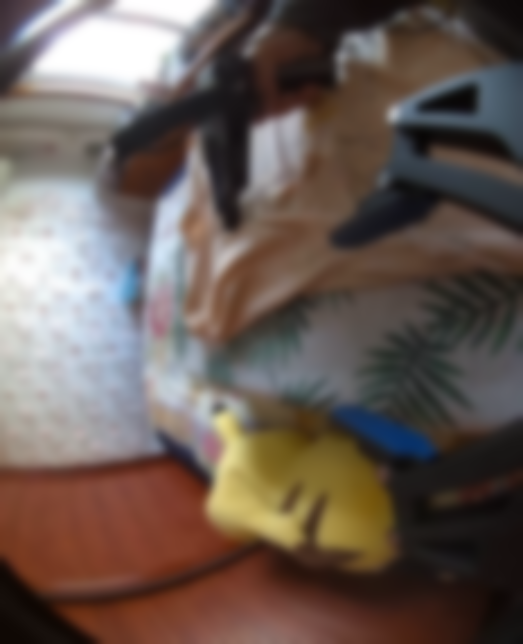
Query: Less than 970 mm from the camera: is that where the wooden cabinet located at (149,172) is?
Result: no
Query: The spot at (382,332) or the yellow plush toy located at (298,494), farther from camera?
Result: the yellow plush toy located at (298,494)
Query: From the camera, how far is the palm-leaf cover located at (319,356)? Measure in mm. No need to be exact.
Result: roughly 175 mm
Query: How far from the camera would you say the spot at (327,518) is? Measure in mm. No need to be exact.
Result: roughly 243 mm
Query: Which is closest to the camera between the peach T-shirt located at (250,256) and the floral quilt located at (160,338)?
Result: the peach T-shirt
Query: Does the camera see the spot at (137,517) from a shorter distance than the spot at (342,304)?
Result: no
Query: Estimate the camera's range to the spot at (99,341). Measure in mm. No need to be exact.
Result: roughly 1582 mm
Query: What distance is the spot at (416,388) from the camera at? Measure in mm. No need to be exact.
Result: roughly 123 mm
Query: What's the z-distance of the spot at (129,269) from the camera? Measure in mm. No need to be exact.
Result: roughly 1740 mm
